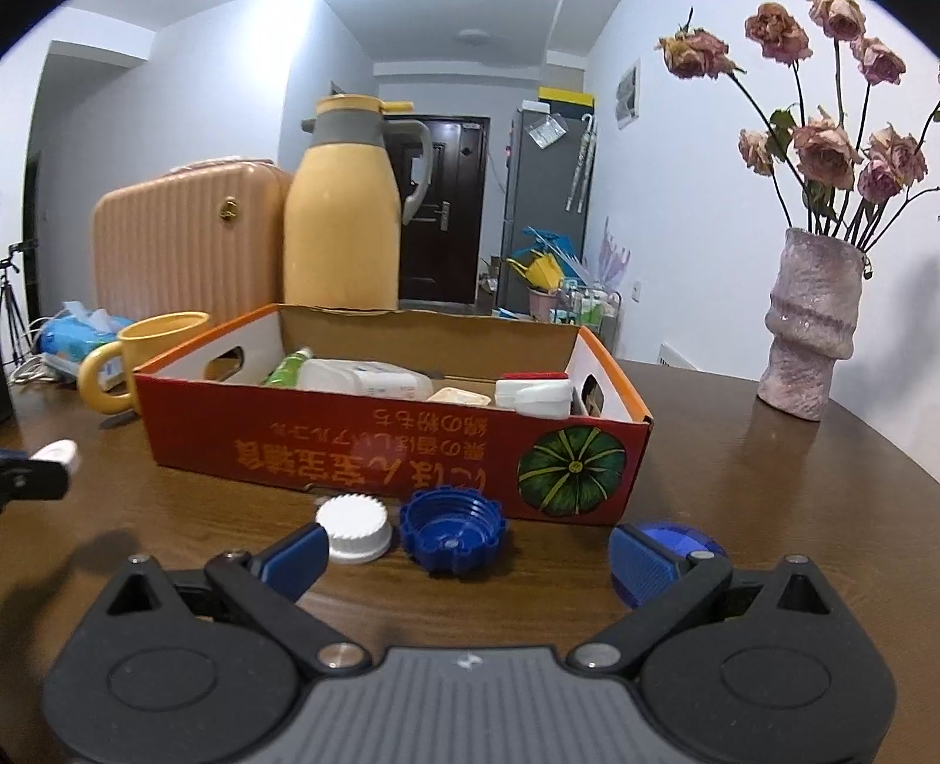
Let's figure out how wide the blue lid at 448,529 is. In millimeters, please. A rough figure will do. Say it as you would aloud. -> fifty millimetres
Depth comparison between the yellow mug at 148,338 and the red box at 573,471: which is farther? -> the yellow mug
